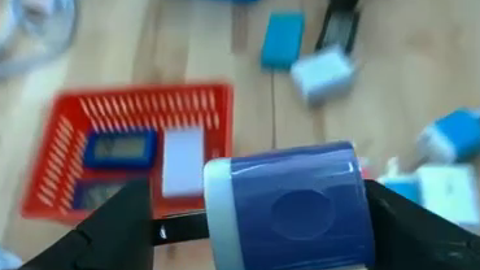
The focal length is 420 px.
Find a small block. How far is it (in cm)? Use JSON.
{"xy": [286, 27], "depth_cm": 42.1}
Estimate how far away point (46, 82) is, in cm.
44.2
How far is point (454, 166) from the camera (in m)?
0.304
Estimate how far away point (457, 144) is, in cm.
30.9
